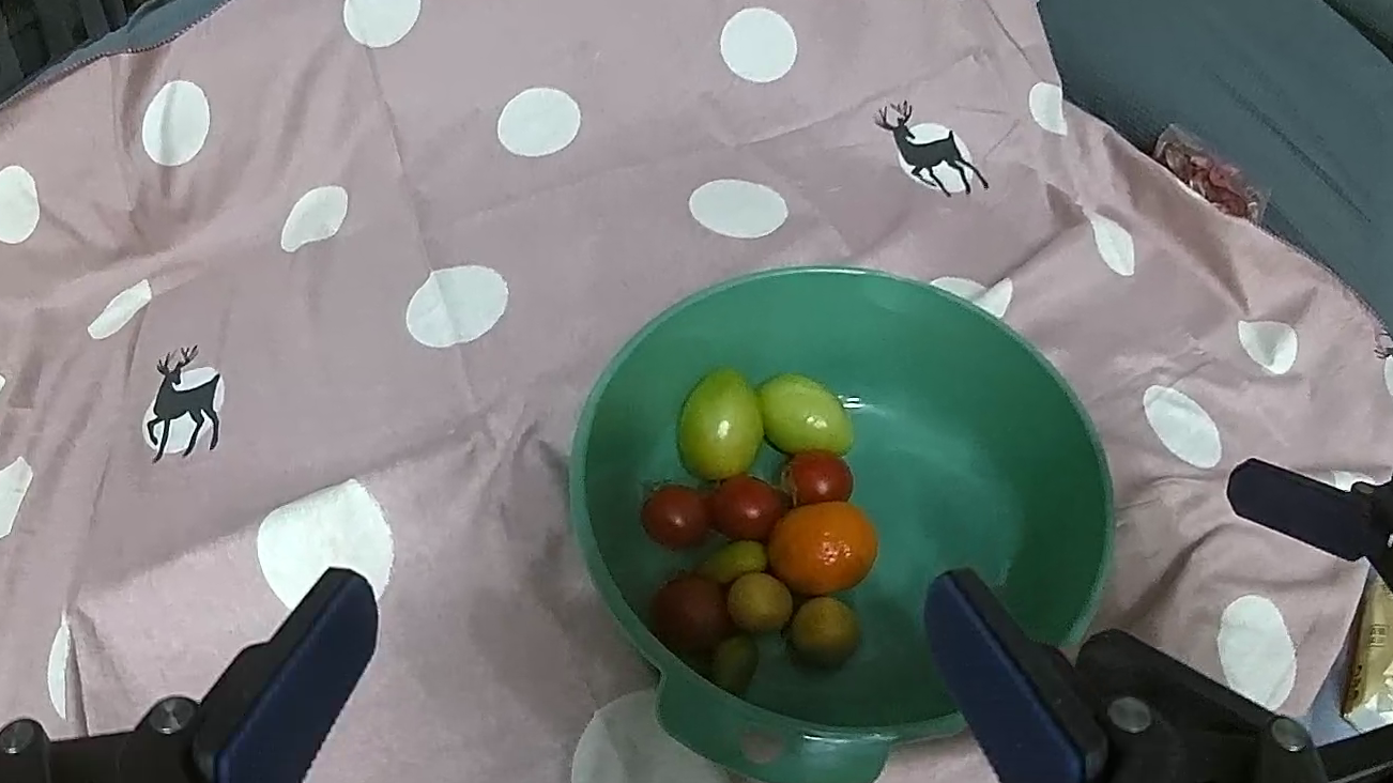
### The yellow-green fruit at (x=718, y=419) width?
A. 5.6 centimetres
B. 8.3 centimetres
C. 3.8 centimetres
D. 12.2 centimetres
C

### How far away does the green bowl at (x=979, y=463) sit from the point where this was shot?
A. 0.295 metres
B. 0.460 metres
A

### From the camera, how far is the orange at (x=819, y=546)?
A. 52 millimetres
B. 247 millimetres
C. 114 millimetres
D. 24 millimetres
B

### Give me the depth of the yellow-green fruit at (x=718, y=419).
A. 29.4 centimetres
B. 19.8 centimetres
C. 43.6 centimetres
A

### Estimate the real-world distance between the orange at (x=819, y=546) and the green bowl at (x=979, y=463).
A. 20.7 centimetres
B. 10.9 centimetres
B

